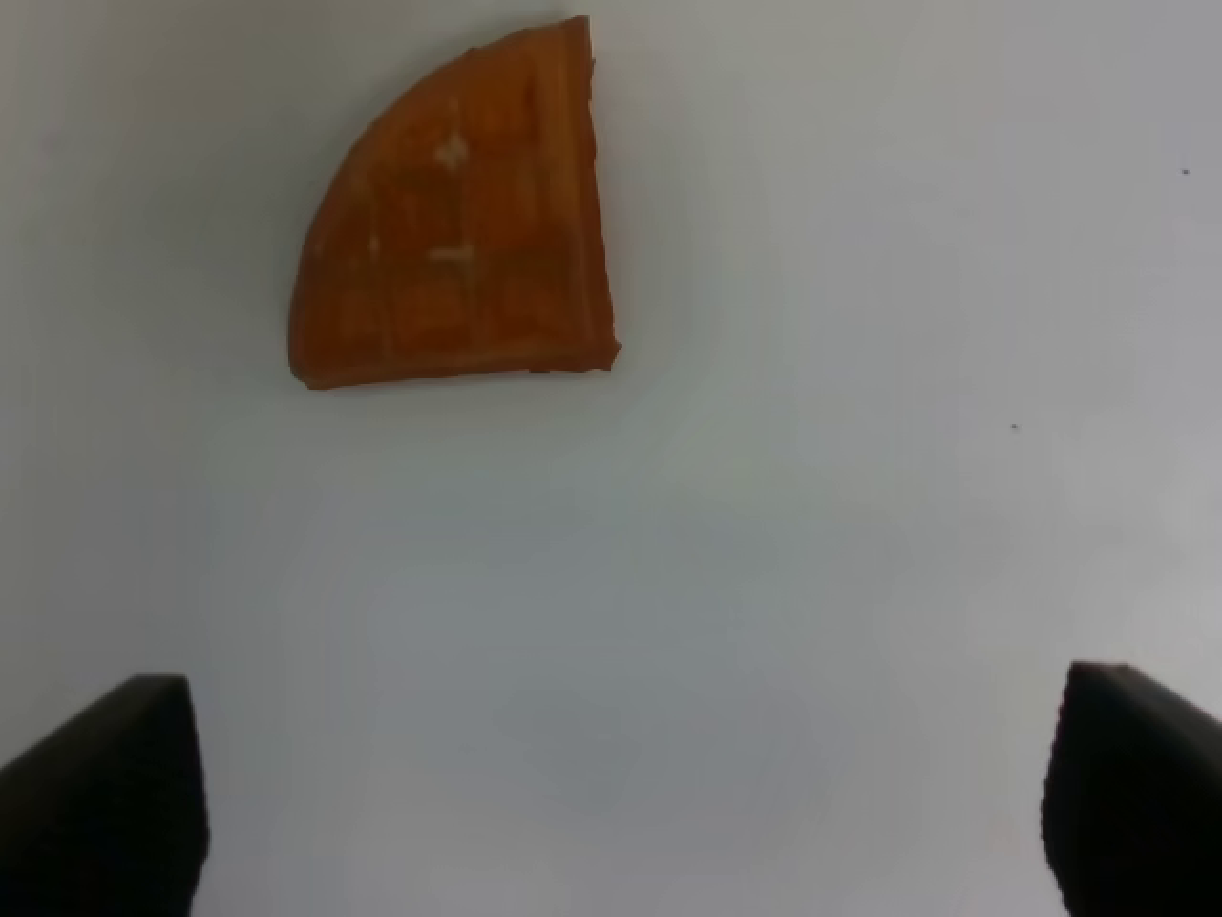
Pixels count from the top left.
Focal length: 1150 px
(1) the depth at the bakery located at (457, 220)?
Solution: 28.4 centimeters
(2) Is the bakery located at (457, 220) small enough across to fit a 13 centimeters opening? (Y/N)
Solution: Y
